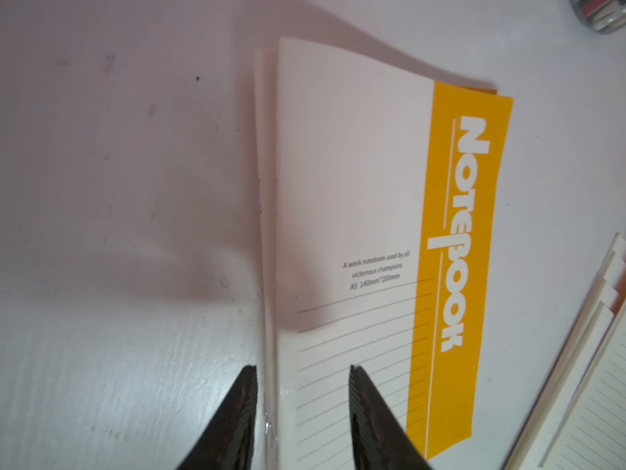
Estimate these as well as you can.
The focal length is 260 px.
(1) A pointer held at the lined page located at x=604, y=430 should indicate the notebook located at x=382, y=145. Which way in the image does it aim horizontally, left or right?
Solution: left
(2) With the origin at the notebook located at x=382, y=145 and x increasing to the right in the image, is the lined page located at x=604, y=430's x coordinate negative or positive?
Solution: positive
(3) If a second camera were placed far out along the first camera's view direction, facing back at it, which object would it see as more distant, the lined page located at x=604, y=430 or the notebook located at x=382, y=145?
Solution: the notebook
